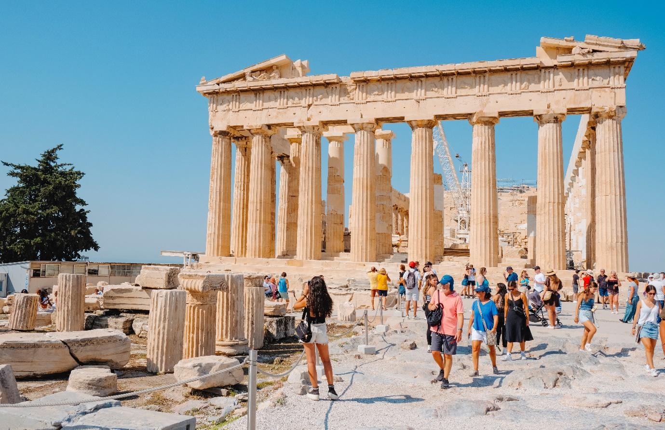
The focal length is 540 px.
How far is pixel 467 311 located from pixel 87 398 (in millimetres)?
12659

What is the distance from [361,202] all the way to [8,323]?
1629 cm

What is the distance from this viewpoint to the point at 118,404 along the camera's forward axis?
20.7 ft

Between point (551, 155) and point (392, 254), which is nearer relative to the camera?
point (551, 155)

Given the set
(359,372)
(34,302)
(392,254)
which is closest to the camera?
(359,372)

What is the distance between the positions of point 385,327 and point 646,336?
5888 millimetres

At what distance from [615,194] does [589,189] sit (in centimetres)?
362

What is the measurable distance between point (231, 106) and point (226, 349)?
20.9 metres

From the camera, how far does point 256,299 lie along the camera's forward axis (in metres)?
13.3

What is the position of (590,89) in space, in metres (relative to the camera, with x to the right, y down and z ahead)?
(11.74, -5.70, 24.53)

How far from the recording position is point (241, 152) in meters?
31.8

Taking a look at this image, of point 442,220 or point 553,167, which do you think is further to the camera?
point 442,220

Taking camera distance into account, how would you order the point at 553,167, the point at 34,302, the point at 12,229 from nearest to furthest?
the point at 34,302 → the point at 553,167 → the point at 12,229

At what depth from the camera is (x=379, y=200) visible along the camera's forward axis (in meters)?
32.8

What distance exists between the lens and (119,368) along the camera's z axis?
11.0 meters

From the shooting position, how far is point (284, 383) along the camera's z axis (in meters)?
8.64

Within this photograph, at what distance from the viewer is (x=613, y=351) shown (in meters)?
10.7

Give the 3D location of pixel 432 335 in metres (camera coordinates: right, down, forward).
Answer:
(1.56, 1.88, 8.40)

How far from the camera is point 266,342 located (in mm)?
14047

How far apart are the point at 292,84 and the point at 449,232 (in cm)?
3133

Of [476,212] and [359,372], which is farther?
[476,212]

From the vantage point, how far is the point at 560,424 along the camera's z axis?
6516 millimetres

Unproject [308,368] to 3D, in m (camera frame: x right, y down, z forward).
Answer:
(-0.33, 2.15, 7.55)
